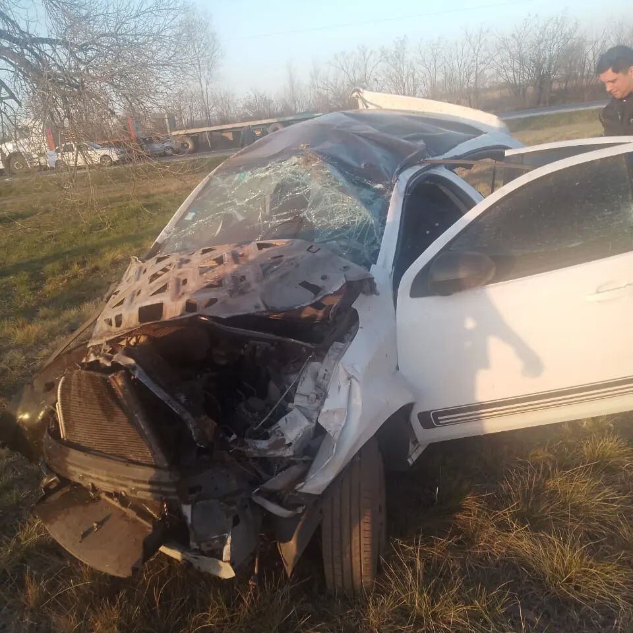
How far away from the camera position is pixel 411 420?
2.36 metres

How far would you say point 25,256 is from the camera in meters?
8.34

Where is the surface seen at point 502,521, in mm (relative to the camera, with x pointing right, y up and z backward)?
(829, -912, -2328)

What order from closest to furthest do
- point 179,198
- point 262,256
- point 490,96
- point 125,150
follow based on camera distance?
1. point 262,256
2. point 125,150
3. point 179,198
4. point 490,96

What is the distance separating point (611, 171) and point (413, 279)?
1.08 m

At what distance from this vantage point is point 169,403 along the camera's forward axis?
1.71 m

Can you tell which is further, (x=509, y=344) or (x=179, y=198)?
(x=179, y=198)

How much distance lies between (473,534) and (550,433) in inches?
37.0

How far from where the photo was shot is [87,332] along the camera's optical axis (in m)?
2.54

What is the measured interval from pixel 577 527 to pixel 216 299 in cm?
181

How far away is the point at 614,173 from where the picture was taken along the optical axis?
246cm

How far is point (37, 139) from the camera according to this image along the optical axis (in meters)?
6.26

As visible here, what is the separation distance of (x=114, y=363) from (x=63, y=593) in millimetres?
1168

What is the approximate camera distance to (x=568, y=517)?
230 cm

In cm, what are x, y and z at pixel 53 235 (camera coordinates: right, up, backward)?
(-478, 148, -949)

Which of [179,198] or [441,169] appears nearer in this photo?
[441,169]

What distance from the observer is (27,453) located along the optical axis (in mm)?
2270

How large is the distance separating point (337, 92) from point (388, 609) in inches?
906

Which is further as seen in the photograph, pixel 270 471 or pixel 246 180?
pixel 246 180

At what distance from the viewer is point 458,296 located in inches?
91.0

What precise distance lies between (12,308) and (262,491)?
18.0 ft

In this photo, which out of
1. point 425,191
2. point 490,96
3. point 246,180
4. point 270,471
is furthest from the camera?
point 490,96

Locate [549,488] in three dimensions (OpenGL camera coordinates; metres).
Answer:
(1.10, -0.82, -2.48)
